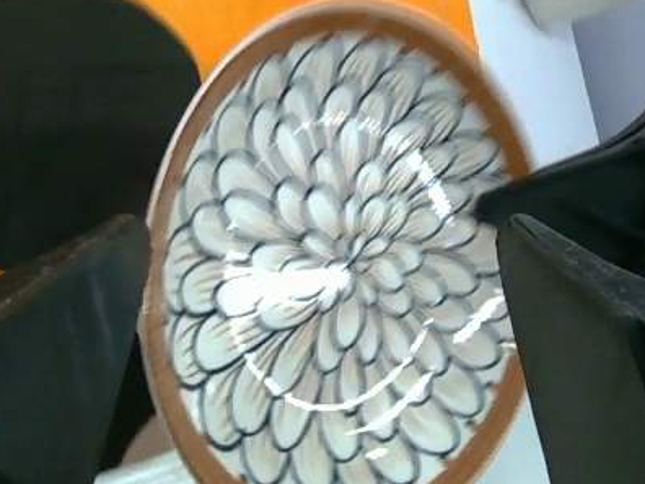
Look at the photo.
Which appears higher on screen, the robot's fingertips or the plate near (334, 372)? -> the robot's fingertips
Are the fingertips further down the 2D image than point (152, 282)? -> no
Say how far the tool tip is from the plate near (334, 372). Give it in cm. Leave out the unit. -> 12.2
